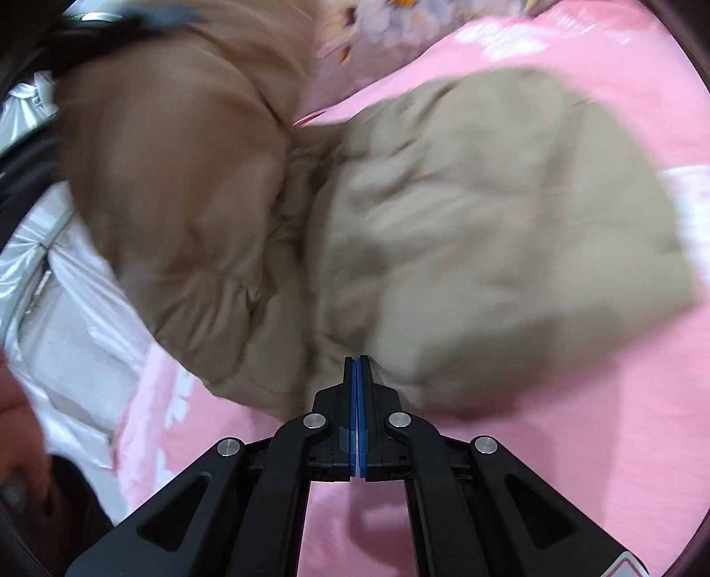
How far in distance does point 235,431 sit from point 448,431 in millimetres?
183

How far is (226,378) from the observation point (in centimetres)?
12.3

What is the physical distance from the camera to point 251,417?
0.653 ft

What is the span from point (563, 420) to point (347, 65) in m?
0.696

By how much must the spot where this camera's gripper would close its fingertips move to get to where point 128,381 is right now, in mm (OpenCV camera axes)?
(-573, 174, 356)

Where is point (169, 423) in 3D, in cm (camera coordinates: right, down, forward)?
(-28.4, 19.0, 31.4)

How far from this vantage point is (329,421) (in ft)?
0.248

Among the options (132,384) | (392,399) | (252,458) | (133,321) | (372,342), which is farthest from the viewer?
(133,321)

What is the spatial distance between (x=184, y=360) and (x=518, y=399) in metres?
0.154

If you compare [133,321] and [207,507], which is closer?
[207,507]

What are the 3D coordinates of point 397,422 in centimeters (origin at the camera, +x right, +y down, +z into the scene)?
(1.2, 3.7, 7.5)

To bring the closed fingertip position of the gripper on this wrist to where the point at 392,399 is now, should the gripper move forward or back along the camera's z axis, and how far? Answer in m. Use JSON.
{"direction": "back", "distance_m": 0.040}

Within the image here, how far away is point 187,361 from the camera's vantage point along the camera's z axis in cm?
11.5

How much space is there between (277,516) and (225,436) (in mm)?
210

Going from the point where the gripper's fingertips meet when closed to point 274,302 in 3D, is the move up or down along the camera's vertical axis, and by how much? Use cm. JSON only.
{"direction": "up", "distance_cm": 3.4}

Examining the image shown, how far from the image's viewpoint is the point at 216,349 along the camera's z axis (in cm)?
12.0

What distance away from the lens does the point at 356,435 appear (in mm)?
75

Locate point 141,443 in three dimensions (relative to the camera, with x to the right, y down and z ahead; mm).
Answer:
(-446, 302, 376)

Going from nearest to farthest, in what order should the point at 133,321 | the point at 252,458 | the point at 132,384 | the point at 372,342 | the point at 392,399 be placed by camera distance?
the point at 252,458, the point at 392,399, the point at 372,342, the point at 132,384, the point at 133,321

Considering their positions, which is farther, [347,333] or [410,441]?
[347,333]

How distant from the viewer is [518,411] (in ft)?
0.302

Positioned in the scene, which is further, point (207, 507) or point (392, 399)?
point (392, 399)

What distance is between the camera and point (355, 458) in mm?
67

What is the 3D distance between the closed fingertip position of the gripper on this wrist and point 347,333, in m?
0.020

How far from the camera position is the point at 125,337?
52.3cm

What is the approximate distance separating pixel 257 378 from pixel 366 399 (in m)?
0.065

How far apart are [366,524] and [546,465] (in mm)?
89
